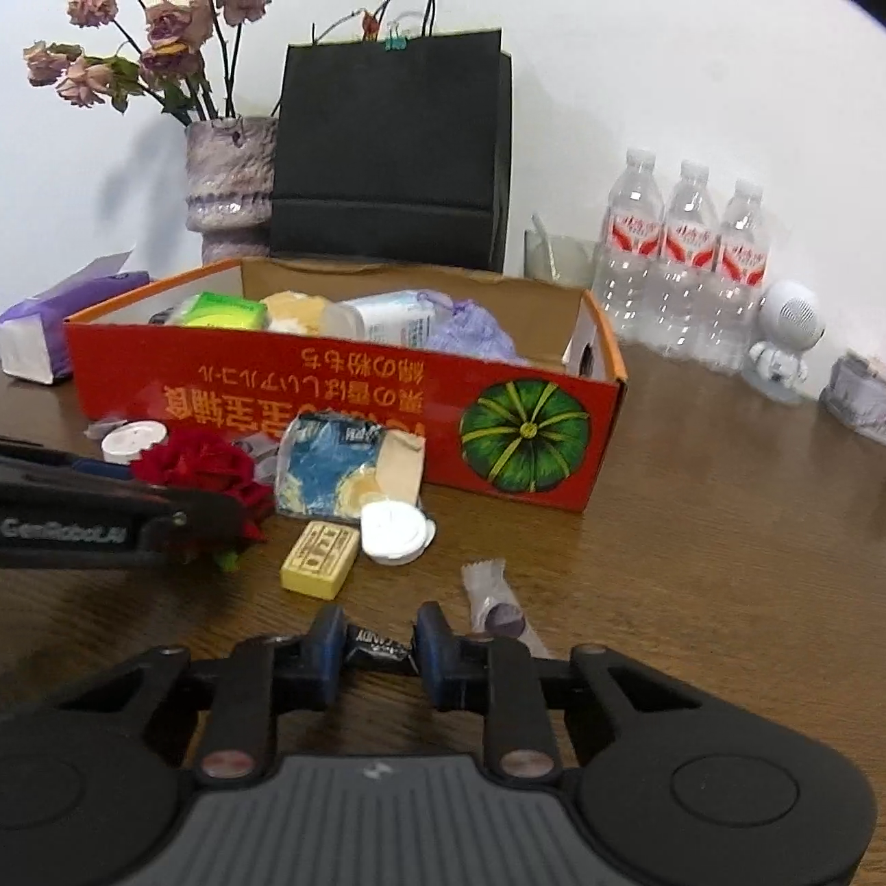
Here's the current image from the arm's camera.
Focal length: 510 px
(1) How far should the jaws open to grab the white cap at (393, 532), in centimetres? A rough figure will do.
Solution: Just about 3 centimetres.
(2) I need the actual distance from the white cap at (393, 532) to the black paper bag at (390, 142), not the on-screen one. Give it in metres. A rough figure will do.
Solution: Roughly 0.43 metres in a straight line.
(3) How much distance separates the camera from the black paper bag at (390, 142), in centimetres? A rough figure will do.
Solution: It's roughly 42 centimetres from the lens.
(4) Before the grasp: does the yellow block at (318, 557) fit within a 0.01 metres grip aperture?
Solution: Nope.
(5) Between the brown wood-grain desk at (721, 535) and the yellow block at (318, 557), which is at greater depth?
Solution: Farther: the brown wood-grain desk
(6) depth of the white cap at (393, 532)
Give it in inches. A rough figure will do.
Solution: Somewhere near 8 inches.
